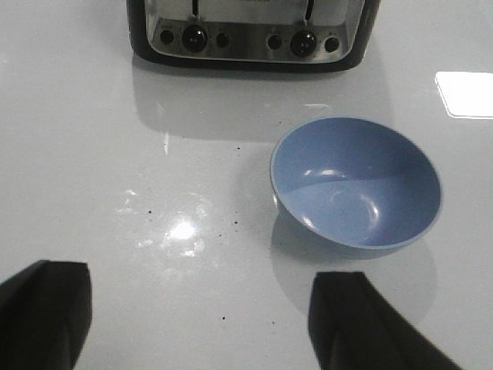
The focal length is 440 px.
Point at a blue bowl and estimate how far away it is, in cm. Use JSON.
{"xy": [353, 183], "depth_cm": 40.7}
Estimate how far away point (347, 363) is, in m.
0.083
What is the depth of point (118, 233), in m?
0.379
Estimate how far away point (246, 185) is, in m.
0.411
